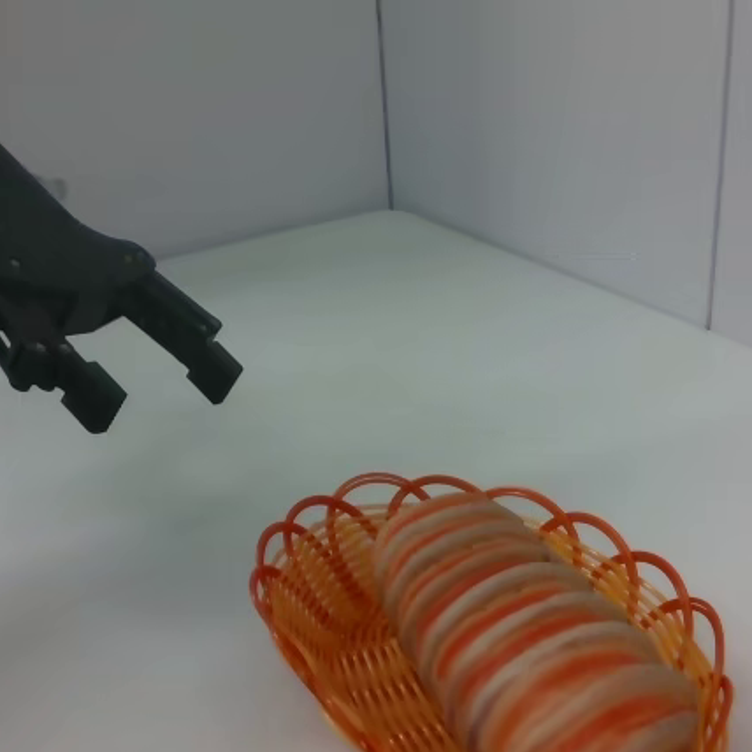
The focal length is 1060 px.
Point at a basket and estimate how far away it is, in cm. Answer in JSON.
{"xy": [310, 584], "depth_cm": 39.8}
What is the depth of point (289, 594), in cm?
38.5
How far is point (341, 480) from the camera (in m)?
0.526
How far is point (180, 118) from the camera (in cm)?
85.6
